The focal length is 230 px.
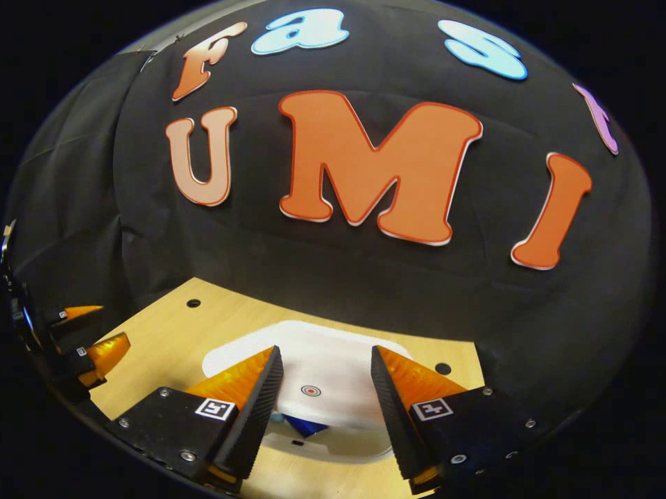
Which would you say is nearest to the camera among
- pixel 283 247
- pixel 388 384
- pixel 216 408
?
pixel 216 408

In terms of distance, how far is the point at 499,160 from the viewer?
27.0cm

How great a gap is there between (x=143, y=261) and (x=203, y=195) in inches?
14.16

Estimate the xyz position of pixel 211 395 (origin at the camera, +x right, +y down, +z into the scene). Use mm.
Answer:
(-58, 80, 73)

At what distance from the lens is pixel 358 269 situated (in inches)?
19.31

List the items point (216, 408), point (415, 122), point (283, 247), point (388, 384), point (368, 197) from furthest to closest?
1. point (283, 247)
2. point (368, 197)
3. point (415, 122)
4. point (388, 384)
5. point (216, 408)

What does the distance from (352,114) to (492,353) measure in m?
0.825

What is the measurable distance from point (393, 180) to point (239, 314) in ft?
2.030

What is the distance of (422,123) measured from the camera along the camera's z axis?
0.274m

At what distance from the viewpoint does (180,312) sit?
599 millimetres

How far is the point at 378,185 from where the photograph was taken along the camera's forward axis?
35.4 centimetres

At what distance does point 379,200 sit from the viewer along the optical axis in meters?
0.371

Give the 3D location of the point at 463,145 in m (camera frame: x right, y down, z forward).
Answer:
(0.212, -0.192, 0.274)

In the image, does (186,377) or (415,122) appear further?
(186,377)

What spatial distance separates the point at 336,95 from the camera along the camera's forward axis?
0.283m

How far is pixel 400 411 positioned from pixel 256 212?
49.4 cm

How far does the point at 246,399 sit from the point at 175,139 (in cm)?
67.1

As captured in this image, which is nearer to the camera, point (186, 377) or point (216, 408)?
point (216, 408)

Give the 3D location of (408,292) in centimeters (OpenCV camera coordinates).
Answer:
(17.7, 11.1, 48.6)

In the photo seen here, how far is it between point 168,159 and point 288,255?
0.496 m

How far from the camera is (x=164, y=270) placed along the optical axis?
1.945 ft

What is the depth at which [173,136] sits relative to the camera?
0.416m

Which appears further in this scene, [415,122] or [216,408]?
[415,122]
